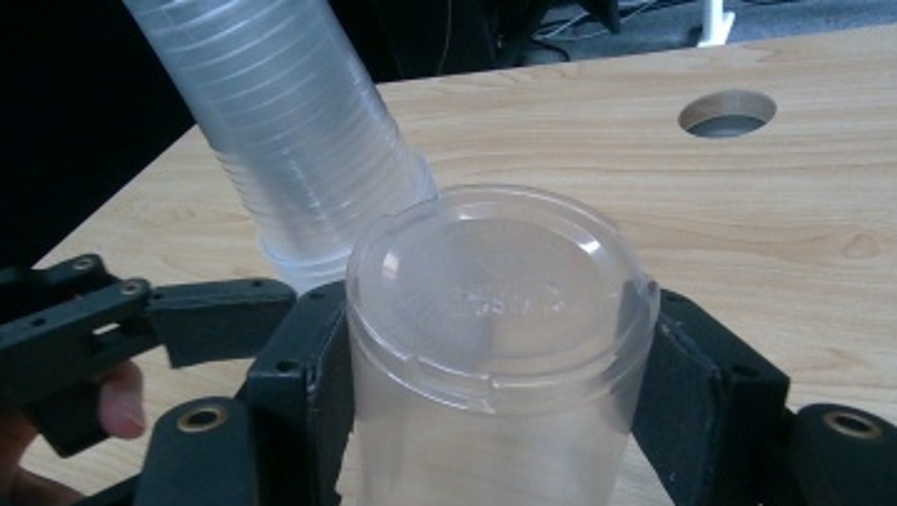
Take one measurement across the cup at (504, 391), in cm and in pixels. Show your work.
Physical span ≈ 4.5 cm
Edge pixels: (355, 391), (636, 391)
Span in pixels = 636 - 355 = 281 px
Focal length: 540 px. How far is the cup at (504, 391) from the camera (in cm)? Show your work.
Depth = focal length · physical span / span in pixels = 540 · 4.5 / 281 = 8.6 cm
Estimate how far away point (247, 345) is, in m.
0.161
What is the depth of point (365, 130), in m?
0.171
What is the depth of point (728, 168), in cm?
28.2
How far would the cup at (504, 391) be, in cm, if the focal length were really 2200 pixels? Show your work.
Depth = focal length · physical span / span in pixels = 2200 · 4.5 / 281 = 35.2 cm
